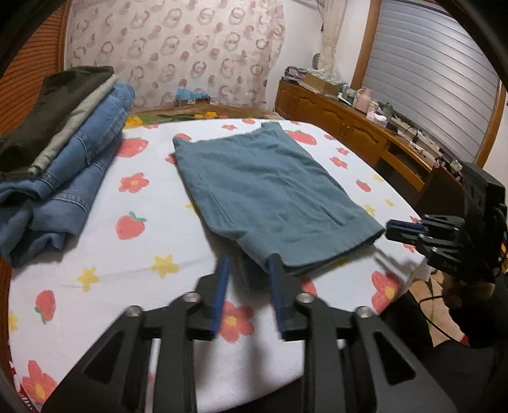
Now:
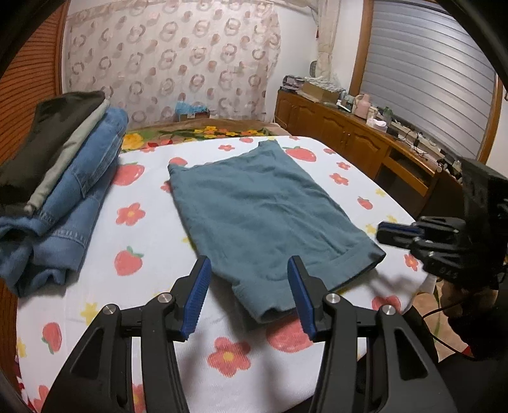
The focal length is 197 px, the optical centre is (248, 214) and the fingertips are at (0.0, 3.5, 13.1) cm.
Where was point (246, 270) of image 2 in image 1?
[250, 233]
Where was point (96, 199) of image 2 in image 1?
[100, 168]
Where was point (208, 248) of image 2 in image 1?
[212, 212]
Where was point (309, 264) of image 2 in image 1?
[309, 232]
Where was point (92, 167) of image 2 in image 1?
[98, 135]
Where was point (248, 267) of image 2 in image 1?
[252, 230]
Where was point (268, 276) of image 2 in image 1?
[271, 240]
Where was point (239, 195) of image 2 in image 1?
[243, 168]
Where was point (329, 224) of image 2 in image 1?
[329, 199]
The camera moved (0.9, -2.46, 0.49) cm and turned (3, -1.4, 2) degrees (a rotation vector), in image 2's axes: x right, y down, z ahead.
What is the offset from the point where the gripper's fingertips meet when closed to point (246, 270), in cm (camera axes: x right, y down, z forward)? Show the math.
In image 1: (250, 233)
Lens distortion: small
Without the rotation = (250, 233) rotated by (-3, 1.4, -2) degrees = (256, 243)
Parallax in y = 243 - 270 = -27 px
Pixels from centre = 243 - 214 = 29 px
Depth = (focal length * move down - pixels from centre * move ahead) / parallax = (197 * (-2.46) - 29 * 0.49) / (-27) = (-484.62 - 14.21) / (-27) = -498.83 / (-27) = 18.5 cm
Right of the camera = (x - centre x) * depth / focal length = (246 - 248) * 18.5 / 197 = -0.2 cm
Down from the camera = (y - centre y) * depth / focal length = (270 - 214) * 18.5 / 197 = 5.3 cm
From the fingertips = (right, down, depth) - fingertips = (-0.2, 5.3, 18.5) - (0.0, 3.5, 13.1) = (-0.2, 1.8, 5.4) cm
Between the fingers? no
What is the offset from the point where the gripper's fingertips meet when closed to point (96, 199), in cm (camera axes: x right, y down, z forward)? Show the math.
In image 1: (100, 168)
Lens distortion: too large to triangulate
Depth ≈ 20.4 cm
Right of the camera ≈ -20.3 cm
Down from the camera ≈ -2.0 cm
From the fingertips = (right, down, depth) - fingertips = (-20.3, -2.0, 20.4) - (0.0, 3.5, 13.1) = (-20.3, -5.5, 7.3) cm
Between the fingers? no
